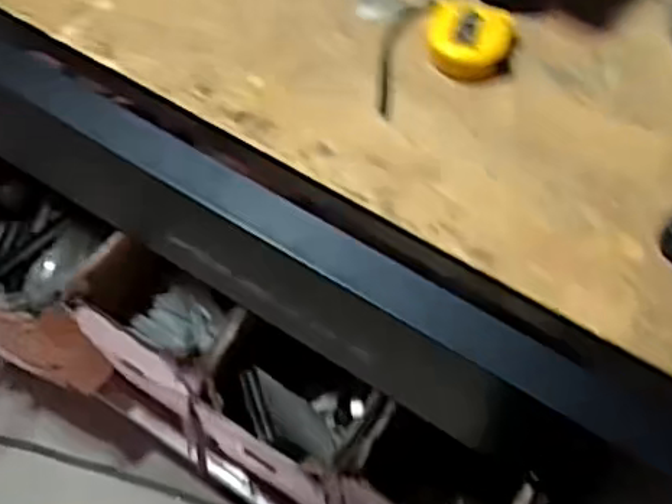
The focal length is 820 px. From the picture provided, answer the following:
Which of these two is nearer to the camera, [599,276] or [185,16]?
[599,276]

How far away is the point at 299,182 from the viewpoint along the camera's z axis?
0.656 m

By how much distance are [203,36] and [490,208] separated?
0.297m

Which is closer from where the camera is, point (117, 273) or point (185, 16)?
point (185, 16)

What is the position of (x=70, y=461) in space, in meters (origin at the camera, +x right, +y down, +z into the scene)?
(-0.461, 0.362, 1.457)

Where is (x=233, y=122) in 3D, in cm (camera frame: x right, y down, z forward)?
(-8.5, -10.9, 67.9)

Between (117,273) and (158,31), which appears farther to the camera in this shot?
(117,273)

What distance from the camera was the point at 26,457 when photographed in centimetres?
147.3

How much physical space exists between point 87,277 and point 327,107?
529mm

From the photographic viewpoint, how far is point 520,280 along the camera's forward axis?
0.602 metres

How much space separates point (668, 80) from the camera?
0.675 meters

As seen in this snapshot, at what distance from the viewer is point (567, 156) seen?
648mm

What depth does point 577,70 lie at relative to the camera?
2.248ft

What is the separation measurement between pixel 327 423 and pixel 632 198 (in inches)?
26.83

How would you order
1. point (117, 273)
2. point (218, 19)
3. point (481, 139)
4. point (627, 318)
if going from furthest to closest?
point (117, 273) → point (218, 19) → point (481, 139) → point (627, 318)

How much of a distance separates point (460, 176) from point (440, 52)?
11.4cm

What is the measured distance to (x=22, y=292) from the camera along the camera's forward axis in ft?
4.113

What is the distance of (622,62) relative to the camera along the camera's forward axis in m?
0.692

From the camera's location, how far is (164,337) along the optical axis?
1.193m

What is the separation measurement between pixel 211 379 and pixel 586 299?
0.536m

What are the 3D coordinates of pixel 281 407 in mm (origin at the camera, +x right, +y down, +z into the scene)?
(-69, 199, 1062)

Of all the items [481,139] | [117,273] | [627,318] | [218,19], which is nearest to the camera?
[627,318]

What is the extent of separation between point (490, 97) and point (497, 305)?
18.0 centimetres
